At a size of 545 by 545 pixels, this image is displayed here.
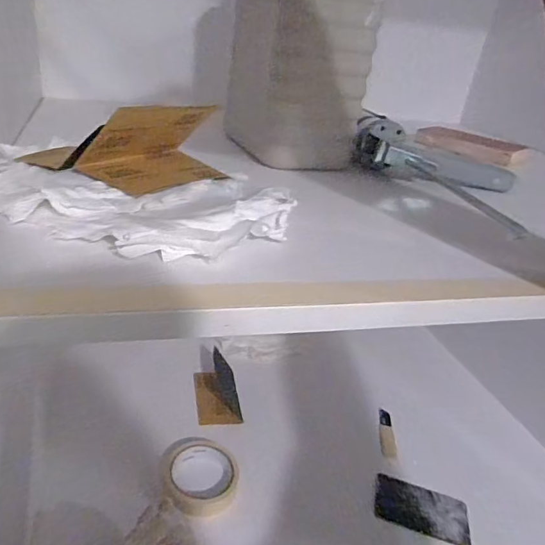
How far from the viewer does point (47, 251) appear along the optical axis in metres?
0.254

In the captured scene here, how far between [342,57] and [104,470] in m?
0.530

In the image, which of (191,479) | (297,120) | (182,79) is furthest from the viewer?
(182,79)

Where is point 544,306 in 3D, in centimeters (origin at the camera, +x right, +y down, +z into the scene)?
(16.4, 2.0, 30.1)

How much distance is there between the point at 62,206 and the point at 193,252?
0.293 ft

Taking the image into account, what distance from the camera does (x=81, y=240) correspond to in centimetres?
26.7

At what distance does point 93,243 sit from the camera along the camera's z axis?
26.8cm

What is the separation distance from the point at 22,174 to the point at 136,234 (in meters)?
0.138

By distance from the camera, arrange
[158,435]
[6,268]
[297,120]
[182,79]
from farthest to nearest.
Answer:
[182,79], [158,435], [297,120], [6,268]

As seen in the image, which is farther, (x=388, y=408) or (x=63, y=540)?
(x=388, y=408)

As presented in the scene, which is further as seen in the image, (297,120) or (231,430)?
(231,430)

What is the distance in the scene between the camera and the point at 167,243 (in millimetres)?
271

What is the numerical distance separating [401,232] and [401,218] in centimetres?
2.7

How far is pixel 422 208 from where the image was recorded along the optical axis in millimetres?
428

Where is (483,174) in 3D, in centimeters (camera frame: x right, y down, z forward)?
(21.3, -10.0, 49.6)

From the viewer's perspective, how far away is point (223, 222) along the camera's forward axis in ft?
0.967

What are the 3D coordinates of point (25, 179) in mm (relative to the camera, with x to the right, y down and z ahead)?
(-182, -68, 325)

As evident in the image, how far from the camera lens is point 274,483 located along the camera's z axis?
0.616 meters

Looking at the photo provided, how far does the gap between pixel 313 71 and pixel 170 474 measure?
1.555 feet

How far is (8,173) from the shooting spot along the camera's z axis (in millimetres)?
330

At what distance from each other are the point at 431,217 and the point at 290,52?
0.640 feet

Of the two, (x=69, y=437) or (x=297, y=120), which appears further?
(x=69, y=437)

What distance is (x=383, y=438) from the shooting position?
0.702 meters
